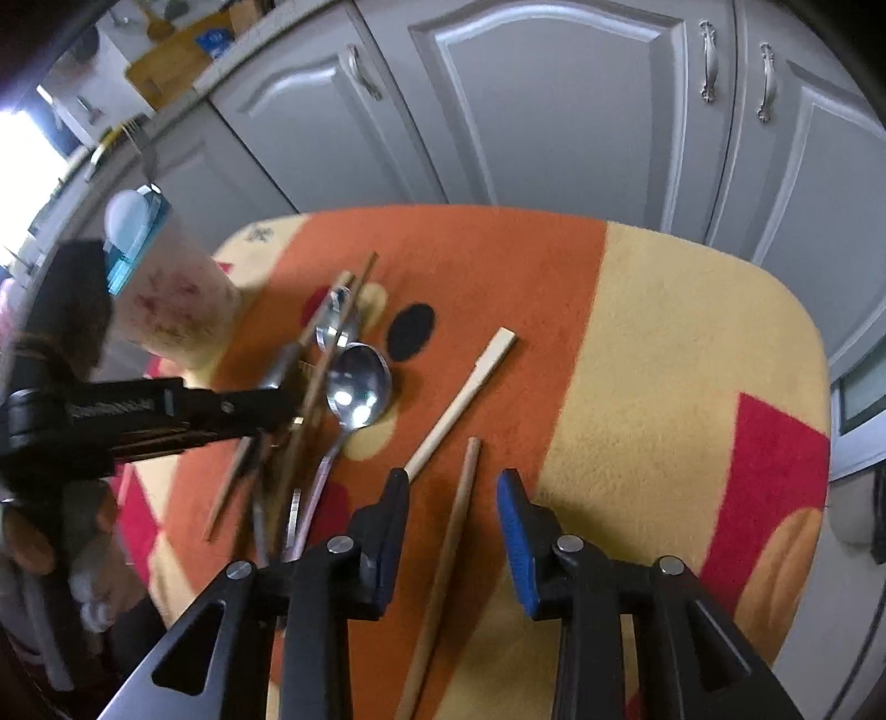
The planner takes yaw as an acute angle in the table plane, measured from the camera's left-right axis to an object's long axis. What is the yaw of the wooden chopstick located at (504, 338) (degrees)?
roughly 51 degrees
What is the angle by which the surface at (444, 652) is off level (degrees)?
roughly 0 degrees
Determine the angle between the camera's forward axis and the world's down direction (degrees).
roughly 33 degrees
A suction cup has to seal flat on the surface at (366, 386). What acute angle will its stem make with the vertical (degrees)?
roughly 23 degrees
